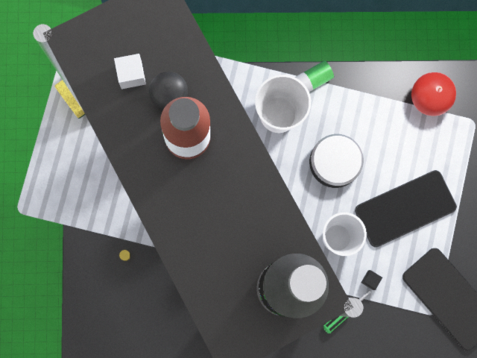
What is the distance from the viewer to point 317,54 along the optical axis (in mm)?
2056

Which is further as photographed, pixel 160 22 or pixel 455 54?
pixel 455 54

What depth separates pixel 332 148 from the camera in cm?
134.7

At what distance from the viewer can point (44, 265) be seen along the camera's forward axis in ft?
6.43

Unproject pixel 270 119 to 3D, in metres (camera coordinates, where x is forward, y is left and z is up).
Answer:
(1.383, -0.054, 0.098)

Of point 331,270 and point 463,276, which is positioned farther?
point 463,276

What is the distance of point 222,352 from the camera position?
0.90 m

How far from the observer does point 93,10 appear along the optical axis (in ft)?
3.13

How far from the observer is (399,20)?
2.08m

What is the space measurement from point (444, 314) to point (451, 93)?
354mm

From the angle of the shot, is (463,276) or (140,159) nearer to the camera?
(140,159)

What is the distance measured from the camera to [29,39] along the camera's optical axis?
6.688ft

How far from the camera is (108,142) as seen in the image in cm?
93.3

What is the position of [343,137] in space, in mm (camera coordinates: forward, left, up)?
(1350, -170, 67)

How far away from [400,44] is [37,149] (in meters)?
1.05

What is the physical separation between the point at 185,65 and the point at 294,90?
41.9cm

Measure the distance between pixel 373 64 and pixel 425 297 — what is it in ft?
1.30
